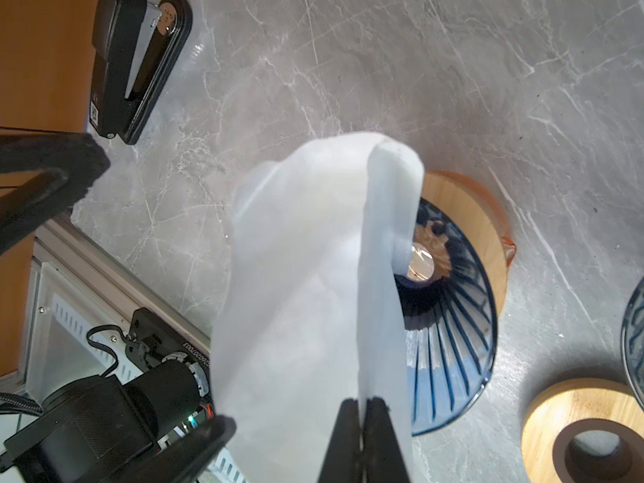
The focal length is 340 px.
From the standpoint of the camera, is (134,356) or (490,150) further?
(134,356)

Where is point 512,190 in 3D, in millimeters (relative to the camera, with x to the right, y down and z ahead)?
(138, -35, 230)

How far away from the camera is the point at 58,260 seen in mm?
527

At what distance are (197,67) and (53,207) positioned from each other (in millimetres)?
268

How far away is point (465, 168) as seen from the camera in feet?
0.799

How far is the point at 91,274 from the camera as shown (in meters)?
0.495

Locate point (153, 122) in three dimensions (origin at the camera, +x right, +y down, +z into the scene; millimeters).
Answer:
(-180, -122, 396)

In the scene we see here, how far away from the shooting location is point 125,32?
12.66 inches

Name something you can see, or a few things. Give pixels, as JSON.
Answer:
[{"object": "coffee filter", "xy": [305, 268]}, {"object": "wooden ring", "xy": [545, 427]}, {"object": "blue ribbed dripper", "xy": [448, 327]}]

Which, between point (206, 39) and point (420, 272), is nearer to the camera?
point (420, 272)

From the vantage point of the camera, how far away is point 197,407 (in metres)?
0.410

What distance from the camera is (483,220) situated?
15.4 cm

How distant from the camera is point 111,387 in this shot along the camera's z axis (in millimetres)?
335

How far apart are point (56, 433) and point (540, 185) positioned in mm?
398

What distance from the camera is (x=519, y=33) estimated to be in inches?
8.30

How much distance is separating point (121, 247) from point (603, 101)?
1.651 feet

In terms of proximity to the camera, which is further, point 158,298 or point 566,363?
point 158,298

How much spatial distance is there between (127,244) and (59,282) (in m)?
0.157
